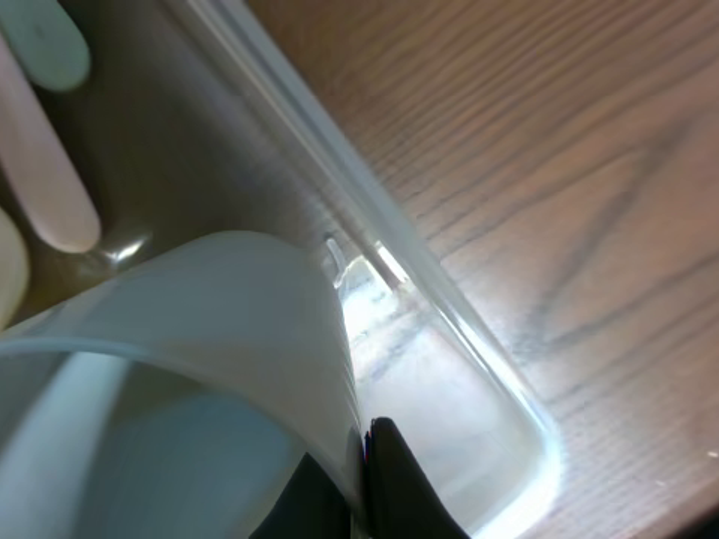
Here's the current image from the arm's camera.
Please determine how far apart the container wall near <442, 306> and the pale pink utensil near <15, 135> are.
16.1 centimeters.
Let me know the depth of the pale pink utensil near <15, 135>.
15.1 centimeters.
How far do you reckon pixel <489, 452> is from the pale green utensil near <42, 36>?
23.5 centimeters.
Please compute the straight-line distance between pixel <490, 77> and pixel <342, 165>.
6.1 centimeters.
